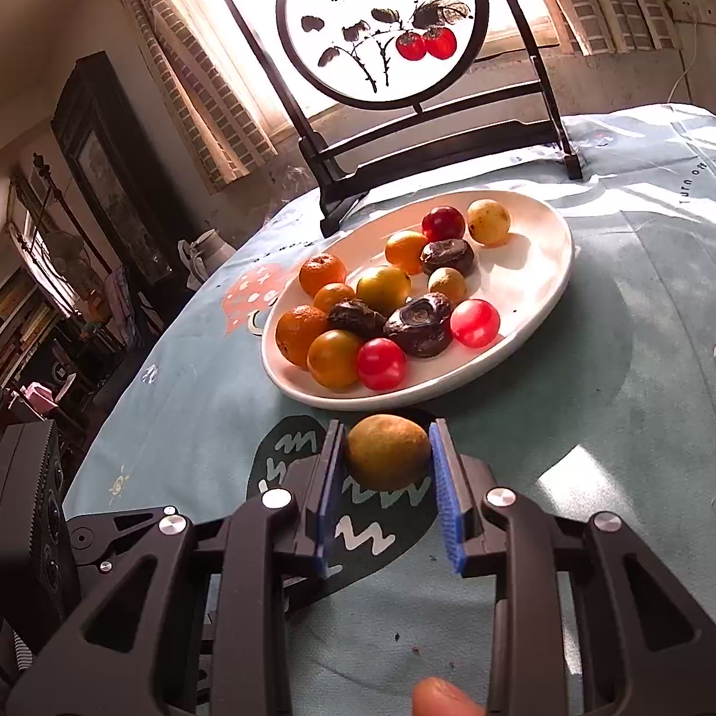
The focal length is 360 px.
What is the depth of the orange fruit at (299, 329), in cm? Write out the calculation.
Physical size ≈ 4.2 cm
Edges: (285, 357), (312, 307)
Apparent size = sqrt((312 - 285)^2 + (357 - 307)^2) = 57 px
Depth = focal length * physical size / apparent size = 360 * 4.2 / 57 = 26.5 cm
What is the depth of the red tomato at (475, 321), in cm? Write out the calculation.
Physical size ≈ 2.8 cm
Edges: (463, 343), (487, 302)
Apparent size = sqrt((487 - 463)^2 + (343 - 302)^2) = 48 px
Depth = focal length * physical size / apparent size = 360 * 2.8 / 48 = 21.0 cm
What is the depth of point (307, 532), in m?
0.07
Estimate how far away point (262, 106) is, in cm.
104.5
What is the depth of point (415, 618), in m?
0.12
